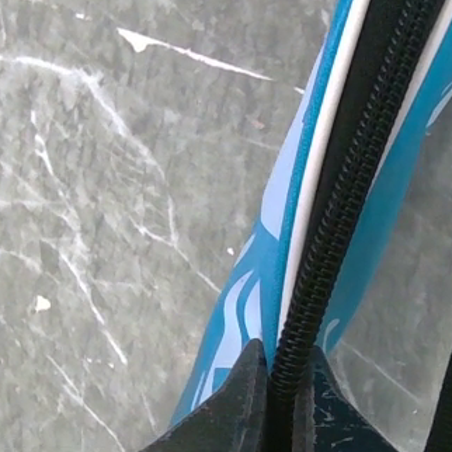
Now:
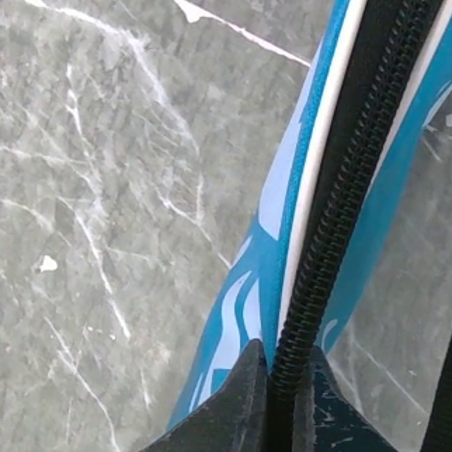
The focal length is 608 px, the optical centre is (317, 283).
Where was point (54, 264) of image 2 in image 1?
[47, 303]
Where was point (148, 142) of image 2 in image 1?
[115, 174]
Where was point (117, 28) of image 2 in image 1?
[70, 69]
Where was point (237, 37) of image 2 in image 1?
[184, 58]
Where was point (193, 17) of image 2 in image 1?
[139, 46]
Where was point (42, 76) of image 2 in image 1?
[9, 125]
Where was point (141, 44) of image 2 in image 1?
[95, 80]
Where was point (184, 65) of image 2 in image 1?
[138, 94]
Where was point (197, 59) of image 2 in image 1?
[149, 87]
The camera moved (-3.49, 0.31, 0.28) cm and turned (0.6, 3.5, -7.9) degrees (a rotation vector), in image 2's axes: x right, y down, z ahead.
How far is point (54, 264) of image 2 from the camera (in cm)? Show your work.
Match in image 1: (47, 303)
Lens distortion: small
Without the rotation = (47, 303) rotated by (-0.6, -3.5, 7.9) degrees = (1, 269)
Shift in x = 1 - 54 = -53 px
Pixels from centre = 1 - 317 = -316 px
Depth = (focal length × move right - pixels from centre × move ahead) / shift = (608 × (-3.49) - (-316) × 0.28) / (-53) = (-2121.92 - (-88.48)) / (-53) = -2033.44 / (-53) = 38.4 cm
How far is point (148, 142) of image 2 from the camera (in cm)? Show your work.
Match in image 1: (115, 174)
Lens distortion: small
Without the rotation = (115, 174) rotated by (-0.6, -3.5, 7.9) degrees = (90, 148)
Shift in x = 90 - 148 = -58 px
Pixels from centre = 90 - 317 = -227 px
Depth = (focal length × move right - pixels from centre × move ahead) / shift = (608 × (-3.49) - (-227) × 0.28) / (-58) = (-2121.92 - (-63.56)) / (-58) = -2058.36 / (-58) = 35.5 cm
